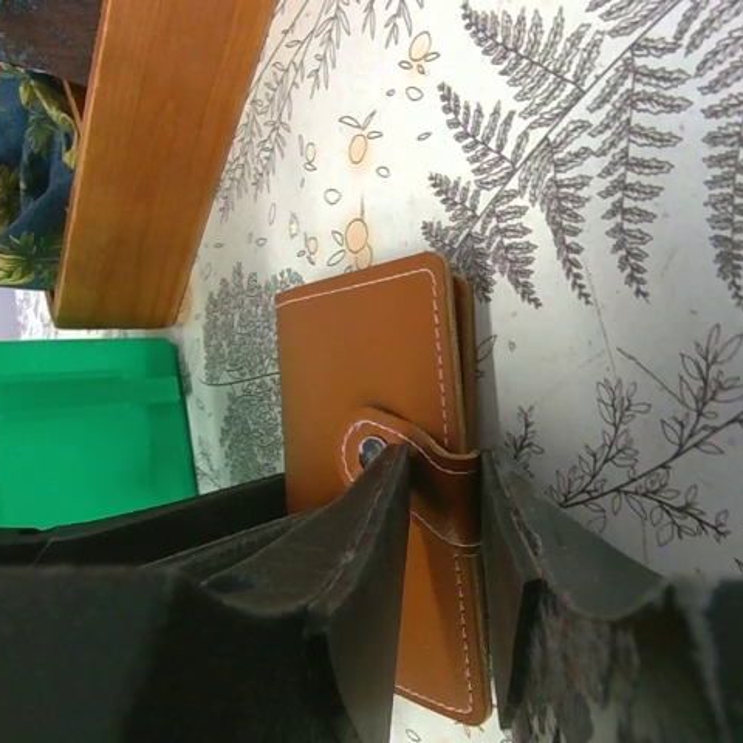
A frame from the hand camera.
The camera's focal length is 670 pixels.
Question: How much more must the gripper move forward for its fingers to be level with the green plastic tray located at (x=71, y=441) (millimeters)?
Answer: 67

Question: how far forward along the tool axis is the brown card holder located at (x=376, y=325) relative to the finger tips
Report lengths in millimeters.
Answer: 31

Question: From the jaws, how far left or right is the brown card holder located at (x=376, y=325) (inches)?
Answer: left by 0.6

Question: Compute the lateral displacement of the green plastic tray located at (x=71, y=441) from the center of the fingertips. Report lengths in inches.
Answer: left by 5.8

